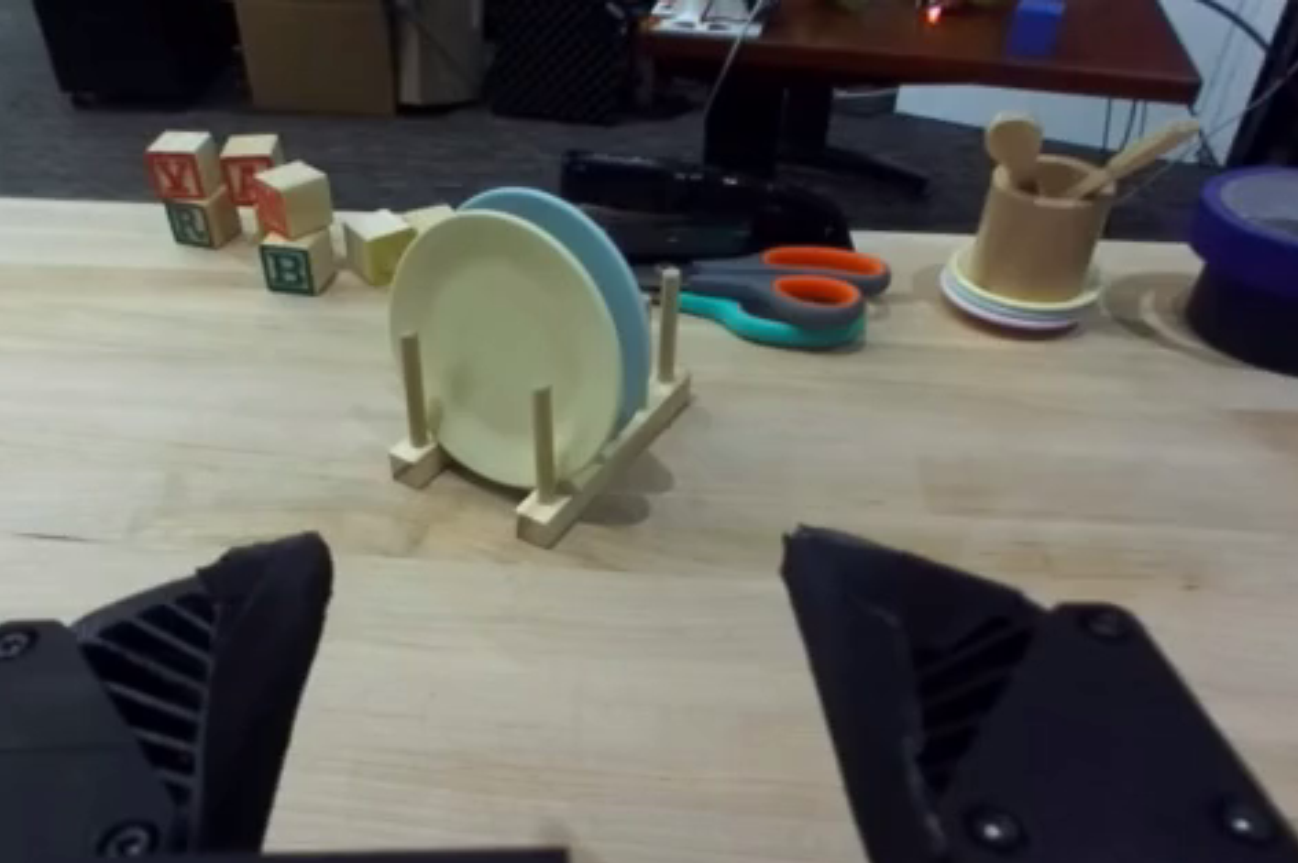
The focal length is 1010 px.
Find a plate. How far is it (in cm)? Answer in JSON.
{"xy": [499, 303], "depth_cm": 39.4}
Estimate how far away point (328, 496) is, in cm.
43.7
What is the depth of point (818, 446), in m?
0.466
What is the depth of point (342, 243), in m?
0.613
